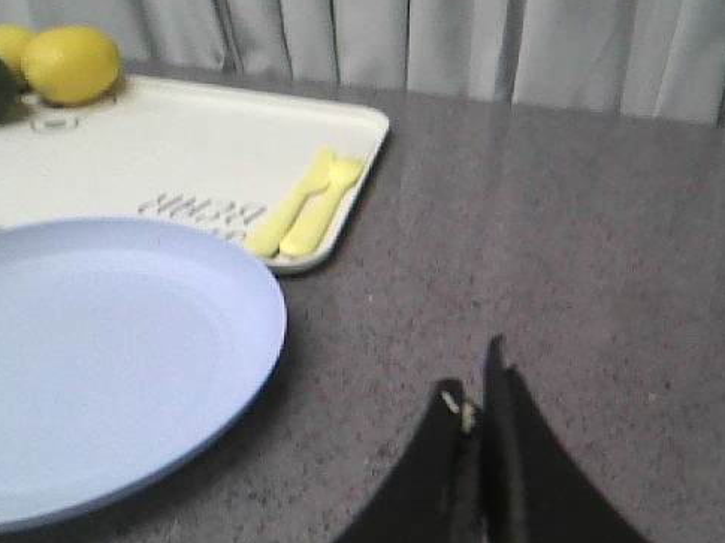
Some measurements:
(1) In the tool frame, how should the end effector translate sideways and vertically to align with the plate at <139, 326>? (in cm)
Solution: left by 19.0, down by 12.8
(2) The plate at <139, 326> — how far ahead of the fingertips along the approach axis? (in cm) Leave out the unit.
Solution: 27.6
